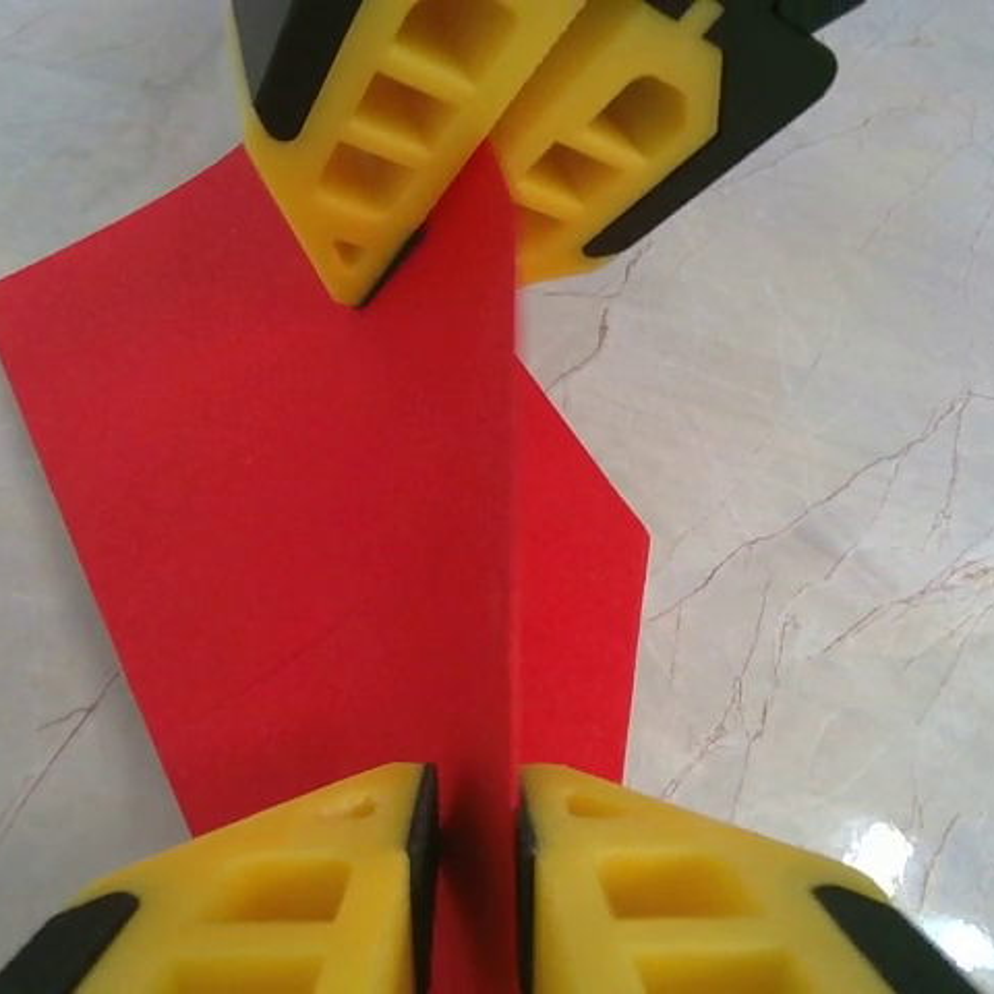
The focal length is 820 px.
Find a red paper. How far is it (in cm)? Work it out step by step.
Position in the image: (280, 466)
Endpoints: (127, 670), (603, 478)
Apparent span = √((603 - 127)² + (670 - 478)²) = 513 px
Actual span ≈ 9.3 cm
Depth = focal length · actual span / apparent span = 820 · 9.3 / 513 = 14.9 cm
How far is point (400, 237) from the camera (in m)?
0.109
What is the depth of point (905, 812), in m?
0.138
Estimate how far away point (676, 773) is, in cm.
13.5
